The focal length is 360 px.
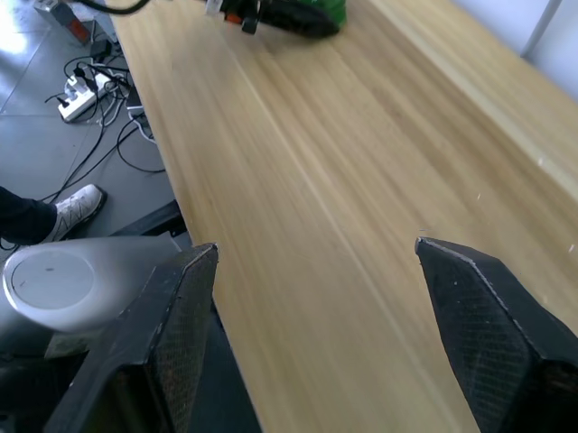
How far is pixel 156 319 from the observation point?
0.063 metres

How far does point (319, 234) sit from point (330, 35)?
20.8 cm

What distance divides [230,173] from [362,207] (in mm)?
116

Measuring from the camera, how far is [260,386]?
22.7 centimetres

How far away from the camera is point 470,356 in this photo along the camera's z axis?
7.5 centimetres

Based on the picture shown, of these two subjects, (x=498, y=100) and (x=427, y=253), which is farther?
(x=498, y=100)

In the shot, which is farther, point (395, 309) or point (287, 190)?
point (287, 190)

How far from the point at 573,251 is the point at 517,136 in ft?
0.300

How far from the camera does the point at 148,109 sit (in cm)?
36.4

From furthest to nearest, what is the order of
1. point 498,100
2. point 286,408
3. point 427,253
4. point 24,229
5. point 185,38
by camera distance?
point 24,229, point 185,38, point 498,100, point 286,408, point 427,253

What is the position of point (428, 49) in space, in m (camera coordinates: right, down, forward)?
(0.126, -0.147, 0.313)

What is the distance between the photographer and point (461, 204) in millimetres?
247

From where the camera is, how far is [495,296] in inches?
2.62

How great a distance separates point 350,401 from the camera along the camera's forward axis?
0.692ft

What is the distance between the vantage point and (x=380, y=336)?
222 mm

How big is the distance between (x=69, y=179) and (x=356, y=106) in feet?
3.970

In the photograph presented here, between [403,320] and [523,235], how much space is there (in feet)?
0.323

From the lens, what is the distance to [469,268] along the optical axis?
7.6 centimetres

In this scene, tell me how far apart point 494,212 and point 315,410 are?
17.6cm

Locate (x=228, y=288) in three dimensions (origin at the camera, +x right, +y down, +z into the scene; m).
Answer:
(-0.044, 0.055, 0.261)

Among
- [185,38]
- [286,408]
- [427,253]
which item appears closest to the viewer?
[427,253]

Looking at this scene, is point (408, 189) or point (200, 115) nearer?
point (408, 189)

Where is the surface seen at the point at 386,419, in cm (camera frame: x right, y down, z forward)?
(5.7, 12.0, 20.3)
